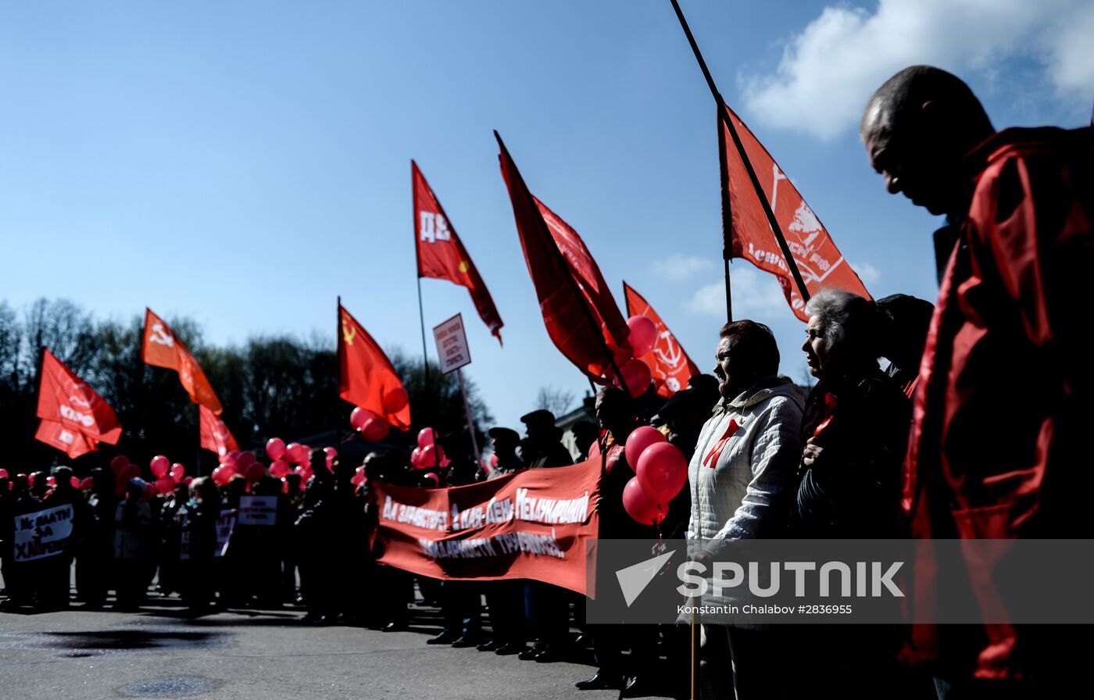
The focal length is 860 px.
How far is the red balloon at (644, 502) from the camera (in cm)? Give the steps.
Edges: (624, 487), (660, 522)
Real size ≈ 28.9 cm
Size in the image = √((660 − 624)² + (522 − 487)²) = 50 px
Depth = focal length × real size ÷ size in the image = 860 × 28.9 ÷ 50 = 497.1 cm
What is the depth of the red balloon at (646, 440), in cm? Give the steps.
Edges: (627, 463), (660, 431)
Real size ≈ 26.6 cm
Size in the image = √((660 − 627)² + (463 − 431)²) = 46 px
Depth = focal length × real size ÷ size in the image = 860 × 26.6 ÷ 46 = 497.3 cm
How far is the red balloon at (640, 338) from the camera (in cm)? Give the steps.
Edges: (639, 315), (639, 358)
Real size ≈ 38.9 cm
Size in the image = 358 − 315 = 43 px
Depth = focal length × real size ÷ size in the image = 860 × 38.9 ÷ 43 = 778.0 cm
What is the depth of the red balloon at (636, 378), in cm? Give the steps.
Edges: (630, 359), (644, 393)
Real size ≈ 31.5 cm
Size in the image = √((644 − 630)² + (393 − 359)²) = 37 px
Depth = focal length × real size ÷ size in the image = 860 × 31.5 ÷ 37 = 732.2 cm
